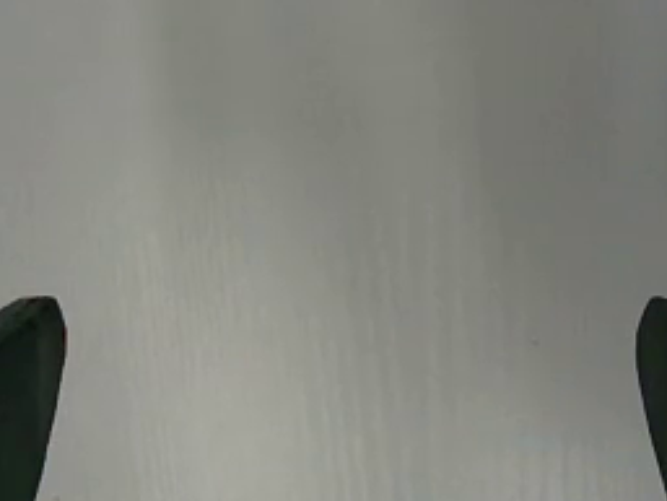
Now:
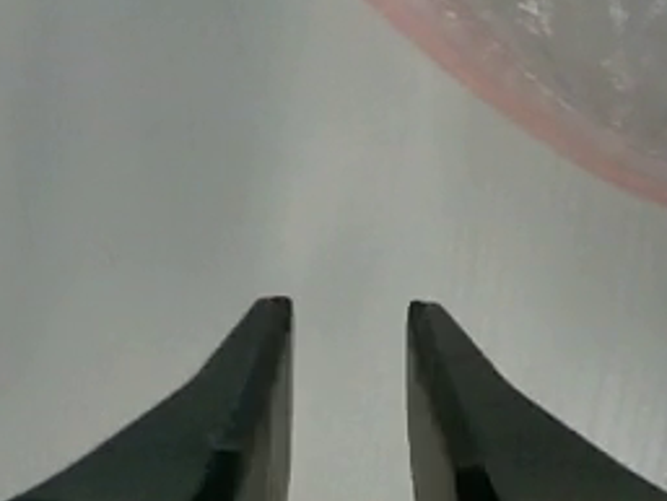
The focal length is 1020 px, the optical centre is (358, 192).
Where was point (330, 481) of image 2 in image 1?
[150, 432]
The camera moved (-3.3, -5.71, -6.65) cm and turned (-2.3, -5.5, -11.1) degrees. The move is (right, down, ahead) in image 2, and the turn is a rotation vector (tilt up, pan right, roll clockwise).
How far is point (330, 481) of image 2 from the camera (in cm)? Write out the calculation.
In image 1: (150, 432)
Lens distortion: small
Corrected for the turn = (150, 432) rotated by (2.3, 5.5, 11.1) degrees = (214, 352)
Shift in y = 352 - 481 = -129 px
Pixels from centre = 352 - 192 = 160 px
Depth = (focal length · move down - pixels from centre · move ahead) / shift = (1020 · (-5.71) - 160 · (-6.65)) / (-129) = (-5824.2 - (-1064)) / (-129) = -4760.2 / (-129) = 36.9 cm
